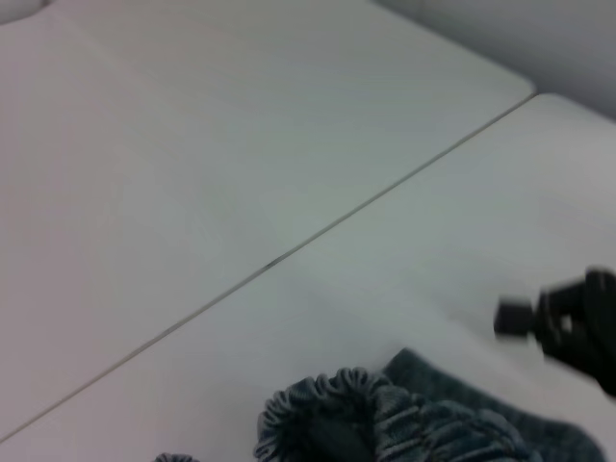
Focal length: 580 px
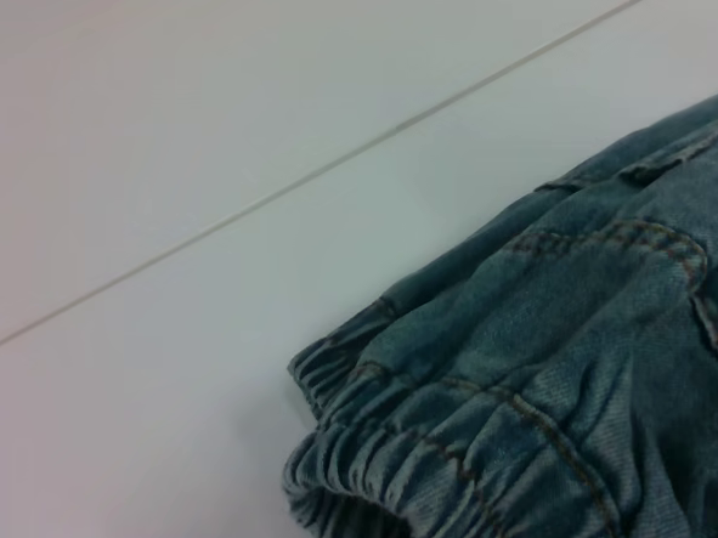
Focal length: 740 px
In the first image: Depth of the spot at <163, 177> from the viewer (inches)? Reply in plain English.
Roughly 24.0 inches from the viewpoint.
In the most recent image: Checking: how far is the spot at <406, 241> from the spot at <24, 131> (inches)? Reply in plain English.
That's roughly 9.0 inches.
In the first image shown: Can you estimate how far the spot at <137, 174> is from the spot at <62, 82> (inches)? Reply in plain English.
They're about 8.1 inches apart.
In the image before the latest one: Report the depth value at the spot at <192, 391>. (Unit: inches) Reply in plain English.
Approximately 17.4 inches.
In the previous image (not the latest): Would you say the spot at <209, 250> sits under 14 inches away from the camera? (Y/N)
N.
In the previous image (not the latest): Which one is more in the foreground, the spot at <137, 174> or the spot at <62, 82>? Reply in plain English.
The spot at <137, 174> is nearer the lens.
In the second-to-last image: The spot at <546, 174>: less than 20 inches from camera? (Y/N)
N.
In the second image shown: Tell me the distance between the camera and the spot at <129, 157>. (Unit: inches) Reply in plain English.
Roughly 14.6 inches.
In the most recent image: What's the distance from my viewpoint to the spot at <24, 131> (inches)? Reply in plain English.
The depth is 15.7 inches.
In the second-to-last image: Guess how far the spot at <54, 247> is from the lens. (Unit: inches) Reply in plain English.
Estimated at 21.0 inches.
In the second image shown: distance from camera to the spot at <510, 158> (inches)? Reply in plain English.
Close to 12.7 inches.
